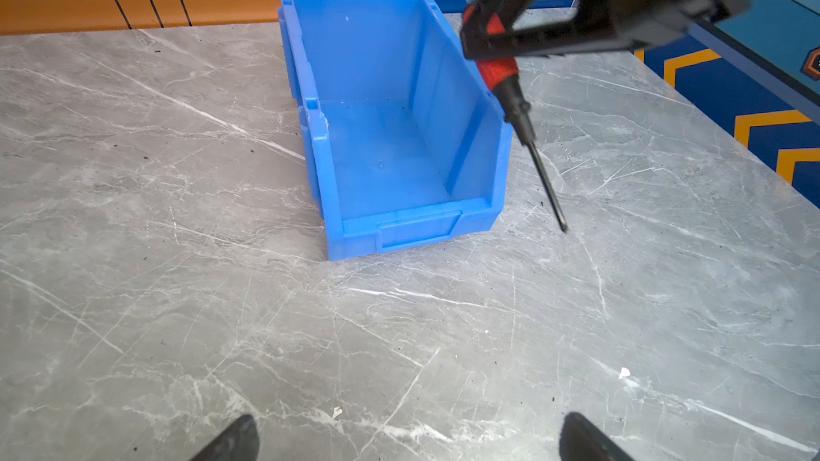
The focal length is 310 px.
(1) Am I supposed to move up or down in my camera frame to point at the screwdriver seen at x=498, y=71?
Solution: up
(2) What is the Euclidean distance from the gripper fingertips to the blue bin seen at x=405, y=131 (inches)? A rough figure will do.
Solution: 14 in
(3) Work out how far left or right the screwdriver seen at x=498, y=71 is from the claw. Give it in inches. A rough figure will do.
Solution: 2 in right
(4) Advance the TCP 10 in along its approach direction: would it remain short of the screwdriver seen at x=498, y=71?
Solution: no
